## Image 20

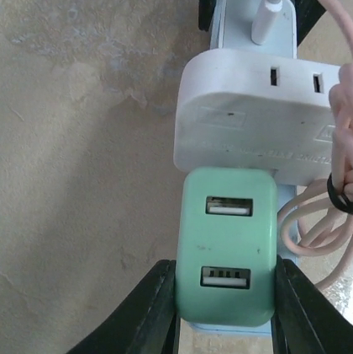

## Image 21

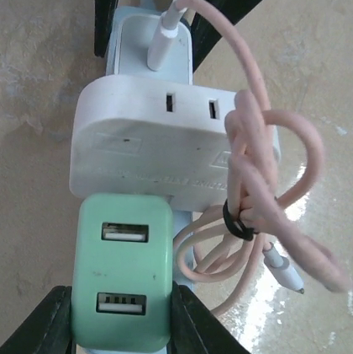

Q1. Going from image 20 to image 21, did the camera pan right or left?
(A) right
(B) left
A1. A

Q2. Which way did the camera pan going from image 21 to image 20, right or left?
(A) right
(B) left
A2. B

